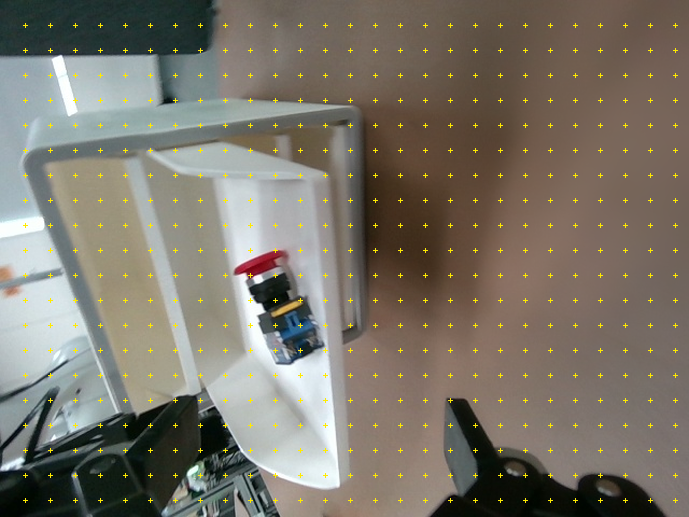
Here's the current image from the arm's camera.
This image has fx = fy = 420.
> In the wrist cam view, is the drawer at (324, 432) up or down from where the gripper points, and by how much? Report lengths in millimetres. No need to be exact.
Down by 99 millimetres.
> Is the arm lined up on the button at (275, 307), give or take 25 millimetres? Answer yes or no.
No.
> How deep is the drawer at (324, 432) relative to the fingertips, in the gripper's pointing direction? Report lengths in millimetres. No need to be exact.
183 millimetres.
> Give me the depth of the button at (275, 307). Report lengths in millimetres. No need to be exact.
287 millimetres.
